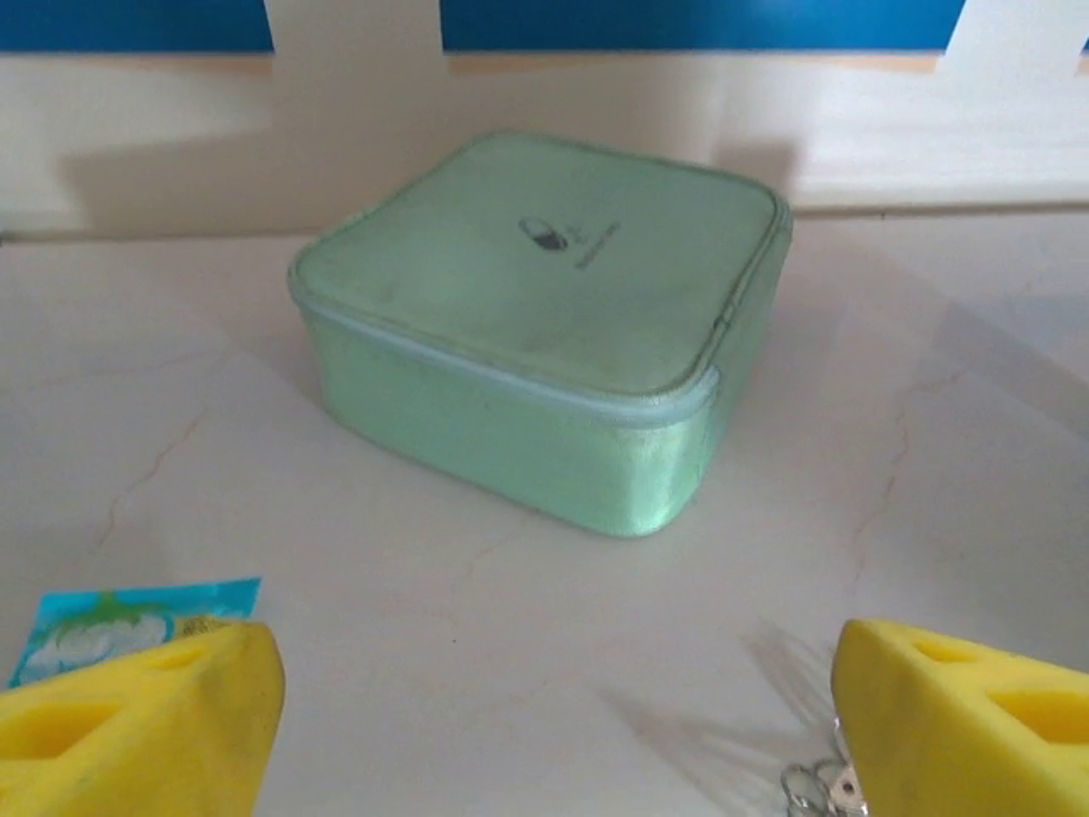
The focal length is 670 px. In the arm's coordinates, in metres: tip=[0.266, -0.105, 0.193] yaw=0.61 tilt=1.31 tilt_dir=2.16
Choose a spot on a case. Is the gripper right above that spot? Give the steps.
Case: at (538, 324)
Where the gripper would land: below the image
Offset right in the image: about -0.001 m
Offset up in the image: about 0.217 m
Image right, in the arm's axes = (cos(yaw), sin(yaw)) = (cos(0.61), sin(0.61)) = (0.820, 0.573)
Image up, in the arm's axes = (-sin(yaw), cos(yaw)) = (-0.573, 0.820)
Move = offset right * image right + offset up * image up = -0.001 * (0.820, 0.573) + 0.217 * (-0.573, 0.820) = (-0.125, 0.177) m
Target = tip + move = (0.266, -0.105) + (-0.125, 0.177) = (0.141, 0.072) m
Distance to move = sqrt((-0.125)^2 + 0.177^2) = 0.217 m
Lined up (within 0.02 m)? 0.217 >= 0.02, so no
